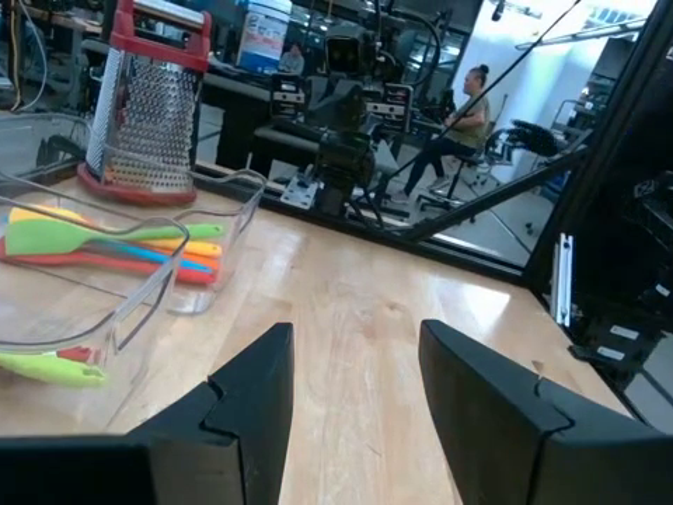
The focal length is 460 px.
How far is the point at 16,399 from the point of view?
264 millimetres

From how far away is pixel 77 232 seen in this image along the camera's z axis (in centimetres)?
42.1

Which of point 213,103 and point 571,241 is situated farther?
point 213,103

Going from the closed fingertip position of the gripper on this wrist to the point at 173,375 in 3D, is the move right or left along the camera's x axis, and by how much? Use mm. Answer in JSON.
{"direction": "left", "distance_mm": 124}

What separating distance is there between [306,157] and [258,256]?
547mm

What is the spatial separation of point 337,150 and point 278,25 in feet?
1.929

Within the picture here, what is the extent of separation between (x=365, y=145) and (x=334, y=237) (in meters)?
0.150

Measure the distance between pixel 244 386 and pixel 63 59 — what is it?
495.7cm

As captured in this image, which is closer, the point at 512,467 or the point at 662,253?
the point at 512,467

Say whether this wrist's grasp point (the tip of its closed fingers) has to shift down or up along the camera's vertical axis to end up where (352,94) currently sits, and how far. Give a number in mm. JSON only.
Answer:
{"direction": "up", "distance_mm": 206}

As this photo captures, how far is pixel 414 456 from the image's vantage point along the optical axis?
33.0 centimetres

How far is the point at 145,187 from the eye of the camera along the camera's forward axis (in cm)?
59.0

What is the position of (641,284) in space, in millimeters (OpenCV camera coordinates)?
(525, 55, 808)

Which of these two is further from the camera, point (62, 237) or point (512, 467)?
point (62, 237)

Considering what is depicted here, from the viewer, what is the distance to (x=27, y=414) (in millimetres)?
256

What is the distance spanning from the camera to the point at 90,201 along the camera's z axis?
557mm

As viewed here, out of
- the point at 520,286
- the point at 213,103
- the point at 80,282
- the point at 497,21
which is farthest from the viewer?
the point at 497,21

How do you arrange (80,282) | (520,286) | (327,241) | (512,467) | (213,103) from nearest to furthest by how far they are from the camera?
(512,467) < (80,282) < (327,241) < (520,286) < (213,103)

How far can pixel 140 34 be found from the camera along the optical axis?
53.8cm

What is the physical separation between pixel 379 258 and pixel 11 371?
1.663ft

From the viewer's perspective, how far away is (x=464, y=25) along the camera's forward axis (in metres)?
4.052

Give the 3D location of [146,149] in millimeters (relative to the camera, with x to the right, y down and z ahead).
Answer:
(-249, -135, 580)

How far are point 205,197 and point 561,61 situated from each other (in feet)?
14.589

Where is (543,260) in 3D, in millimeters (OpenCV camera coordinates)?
(334, 13, 753)

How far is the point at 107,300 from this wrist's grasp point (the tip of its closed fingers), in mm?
341

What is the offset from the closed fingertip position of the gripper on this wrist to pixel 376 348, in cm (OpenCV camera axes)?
(3.5, 7.5, 34.2)

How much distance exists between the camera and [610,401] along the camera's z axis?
0.498m
